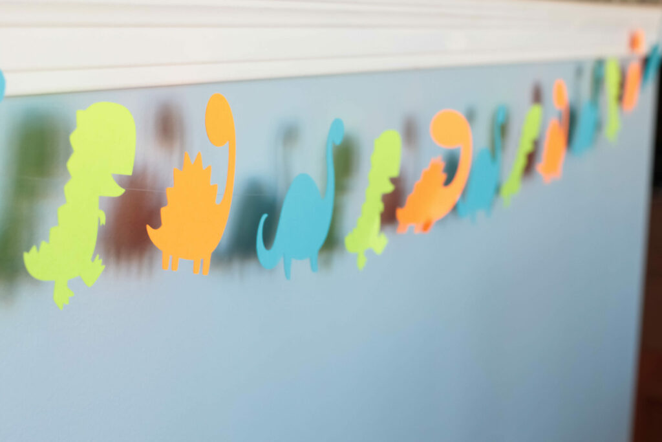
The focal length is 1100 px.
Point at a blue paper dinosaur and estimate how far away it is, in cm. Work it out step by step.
Pixel: (303, 216)
Edges: (273, 268), (341, 120)
Size in the image = sqrt((341 - 273)^2 + (268 - 120)^2) = 163 px
True size: about 11.2 cm
Distance from the camera = focal length * true size / size in the image = 1100 * 11.2 / 163 = 75.6 cm
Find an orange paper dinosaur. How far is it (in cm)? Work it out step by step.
Pixel: (197, 199)
Edges: (174, 270), (226, 100)
Size in the image = sqrt((226 - 174)^2 + (270 - 100)^2) = 178 px
True size: about 11.0 cm
Distance from the camera = focal length * true size / size in the image = 1100 * 11.0 / 178 = 68.0 cm
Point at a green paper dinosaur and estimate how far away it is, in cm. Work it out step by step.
Pixel: (83, 196)
Edges: (55, 301), (116, 105)
Size in the image = sqrt((116 - 55)^2 + (301 - 105)^2) = 205 px
True size: about 11.6 cm
Distance from the camera = focal length * true size / size in the image = 1100 * 11.6 / 205 = 62.2 cm
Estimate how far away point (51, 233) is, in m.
0.607
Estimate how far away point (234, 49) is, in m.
0.688
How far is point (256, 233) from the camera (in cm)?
72.4
